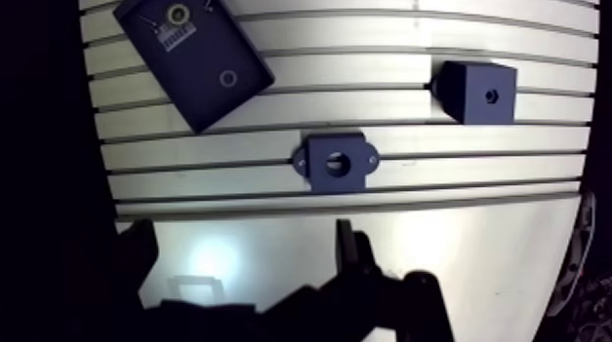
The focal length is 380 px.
From the lens, the spot at pixel (460, 231) is about five hundred fifty millimetres away.
The vector from the spot at pixel (101, 113) to the spot at pixel (391, 86) has a length of four hundred twenty-two millimetres.
Relative to the camera, the spot at pixel (101, 113) sits at a depth of four hundred ninety-three millimetres.
Depth comparison of the spot at pixel (546, 287) and the spot at pixel (391, 86): the farther is the spot at pixel (546, 287).
In this image, the depth of the spot at pixel (216, 163) is roughly five hundred thirty-one millimetres.
The 3D distance between the spot at pixel (451, 145) and the spot at pixel (546, 287) comes to three hundred eighty-two millimetres.
The spot at pixel (451, 145) has a depth from the camera of five hundred twelve millimetres.
